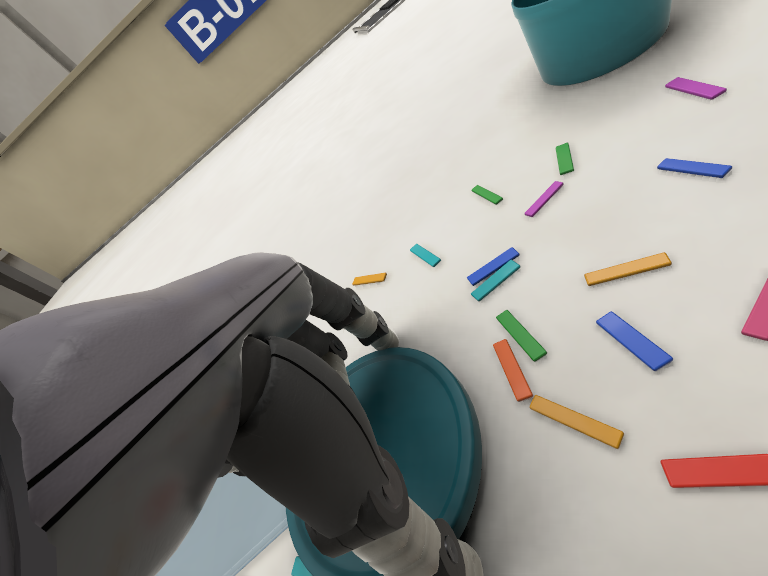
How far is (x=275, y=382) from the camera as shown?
72mm

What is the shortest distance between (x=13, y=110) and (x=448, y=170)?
2691mm

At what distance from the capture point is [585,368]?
137 mm

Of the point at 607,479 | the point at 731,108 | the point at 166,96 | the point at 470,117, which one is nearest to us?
the point at 607,479

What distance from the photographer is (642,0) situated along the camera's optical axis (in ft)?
0.689

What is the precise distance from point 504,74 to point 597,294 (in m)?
0.279

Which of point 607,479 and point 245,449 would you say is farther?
point 607,479

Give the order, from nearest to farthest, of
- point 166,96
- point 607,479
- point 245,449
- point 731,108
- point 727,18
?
point 245,449 → point 607,479 → point 731,108 → point 727,18 → point 166,96

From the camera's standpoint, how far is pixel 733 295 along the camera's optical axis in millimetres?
124

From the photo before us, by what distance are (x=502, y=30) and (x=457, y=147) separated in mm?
224

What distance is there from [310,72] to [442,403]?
1.252 metres

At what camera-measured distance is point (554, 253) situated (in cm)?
17.8

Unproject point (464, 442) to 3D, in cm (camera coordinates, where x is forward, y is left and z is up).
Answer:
(13.4, -3.2, -6.1)

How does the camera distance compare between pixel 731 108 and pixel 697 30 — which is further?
pixel 697 30

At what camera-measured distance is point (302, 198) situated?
0.440 m

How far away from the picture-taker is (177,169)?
1346 mm

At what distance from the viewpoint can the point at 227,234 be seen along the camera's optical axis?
0.531m

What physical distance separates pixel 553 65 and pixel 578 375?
0.238 m

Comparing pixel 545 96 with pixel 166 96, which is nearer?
pixel 545 96

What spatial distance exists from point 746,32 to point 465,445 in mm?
280

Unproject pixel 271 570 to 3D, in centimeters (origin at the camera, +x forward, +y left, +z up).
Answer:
(16.0, 5.3, -13.3)

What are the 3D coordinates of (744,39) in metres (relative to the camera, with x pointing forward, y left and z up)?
(0.193, -0.205, 0.141)

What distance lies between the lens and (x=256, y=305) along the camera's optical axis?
0.084 m
